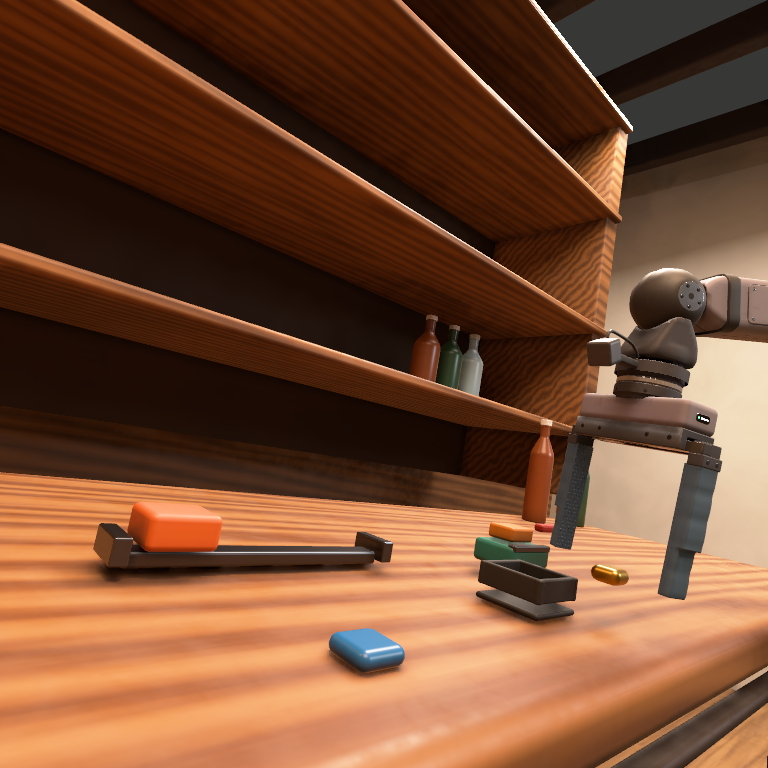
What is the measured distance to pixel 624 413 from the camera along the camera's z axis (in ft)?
1.712

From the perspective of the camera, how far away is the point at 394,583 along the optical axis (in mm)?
513

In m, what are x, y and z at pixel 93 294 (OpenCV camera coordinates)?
(-0.543, -0.167, 0.952)

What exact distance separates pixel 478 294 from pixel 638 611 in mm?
1487

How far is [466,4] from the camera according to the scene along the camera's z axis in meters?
1.824

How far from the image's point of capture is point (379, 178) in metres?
2.157

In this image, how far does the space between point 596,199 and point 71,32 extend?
1886 millimetres

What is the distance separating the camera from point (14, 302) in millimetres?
1207

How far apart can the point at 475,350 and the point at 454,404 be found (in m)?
0.415

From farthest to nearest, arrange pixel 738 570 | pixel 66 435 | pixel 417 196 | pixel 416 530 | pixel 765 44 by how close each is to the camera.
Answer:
pixel 765 44 → pixel 417 196 → pixel 66 435 → pixel 738 570 → pixel 416 530

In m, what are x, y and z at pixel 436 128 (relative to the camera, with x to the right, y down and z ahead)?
(0.190, -0.926, 1.844)

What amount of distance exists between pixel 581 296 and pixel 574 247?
9.89 inches

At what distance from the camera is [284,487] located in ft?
7.038

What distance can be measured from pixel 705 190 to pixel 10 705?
4518 millimetres

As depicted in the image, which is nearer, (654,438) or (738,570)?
(654,438)

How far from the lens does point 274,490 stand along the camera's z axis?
211.4cm

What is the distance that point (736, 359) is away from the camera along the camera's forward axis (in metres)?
3.299

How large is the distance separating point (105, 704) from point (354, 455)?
6.169 feet

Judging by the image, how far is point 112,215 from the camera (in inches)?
58.63

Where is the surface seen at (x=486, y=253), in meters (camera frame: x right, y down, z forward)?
(0.532, -0.678, 2.644)

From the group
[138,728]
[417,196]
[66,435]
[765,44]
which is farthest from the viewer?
[765,44]

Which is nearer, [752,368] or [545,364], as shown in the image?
[545,364]
